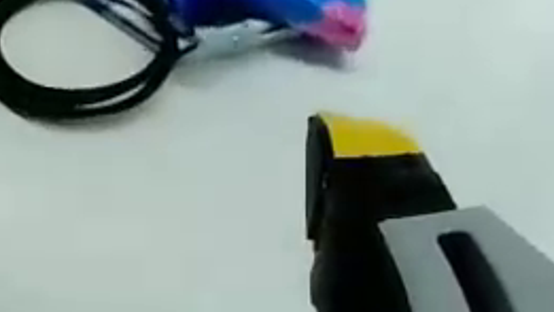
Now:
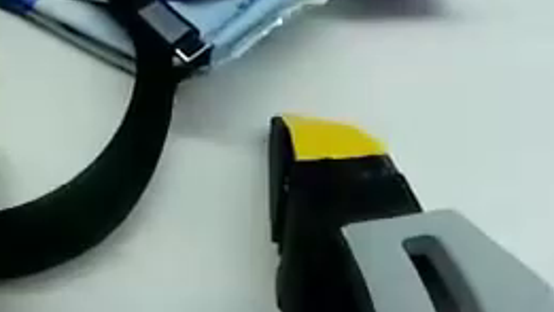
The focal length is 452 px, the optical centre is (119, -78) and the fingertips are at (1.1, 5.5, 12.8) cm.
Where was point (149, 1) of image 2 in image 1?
[173, 15]
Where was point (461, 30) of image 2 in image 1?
[353, 79]
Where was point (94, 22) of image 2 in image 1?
[141, 22]
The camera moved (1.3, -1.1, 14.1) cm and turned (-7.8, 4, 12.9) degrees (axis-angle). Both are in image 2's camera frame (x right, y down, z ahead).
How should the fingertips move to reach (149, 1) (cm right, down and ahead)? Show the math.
Same point in image 1: (173, 15)
Lens distortion: small
With the camera's turn undone = (173, 15) rotated by (7.8, -4, -12.9) degrees = (153, -58)
Parallax in y = -58 - 1 = -59 px
Pixels from centre = -58 - (-78) = 20 px
Depth = (focal length * move down - pixels from centre * move ahead) / parallax = (452 * (-1.1) - 20 * 14.1) / (-59) = (-497.2 - 282) / (-59) = -779.2 / (-59) = 13.2 cm
Right of the camera = (x - centre x) * depth / focal length = (149 - 119) * 13.2 / 452 = 0.9 cm
Down from the camera = (y - centre y) * depth / focal length = (1 - (-78)) * 13.2 / 452 = 2.3 cm
From the fingertips = (right, down, depth) - fingertips = (0.9, 2.3, 13.2) - (1.1, 5.5, 12.8) = (-0.2, -3.2, 0.4) cm
Would the fingertips close on that exact spot? no
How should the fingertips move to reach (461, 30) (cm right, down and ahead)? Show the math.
Same point in image 1: (353, 79)
Lens distortion: too large to triangulate
Estimated depth: about 14.5 cm
Right of the camera: about 14.3 cm
Down from the camera: about 4.5 cm
From the fingertips = (right, down, depth) - fingertips = (14.3, 4.5, 14.5) - (1.1, 5.5, 12.8) = (13.2, -1.0, 1.7) cm
Would the fingertips close on that exact spot? no
